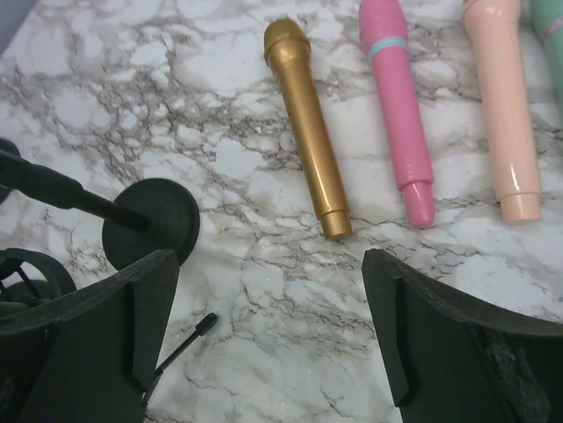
how far forward must the claw go to be level with the pink microphone at (383,35)
1) 0.528 meters
2) 0.251 meters

2

how far the gold microphone at (286,43) from gripper fingers
1) 0.267 meters
2) 0.159 meters
3) 0.094 meters
4) 0.056 meters

1

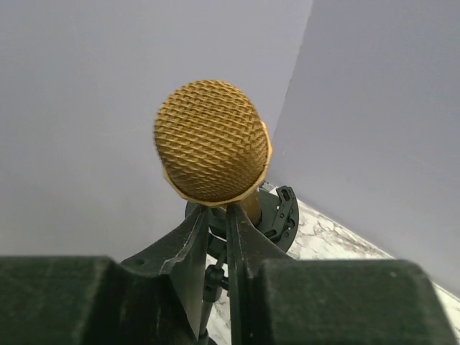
how far the gold microphone at (211,136) from gripper fingers
1) 0.059 meters
2) 0.086 meters

1

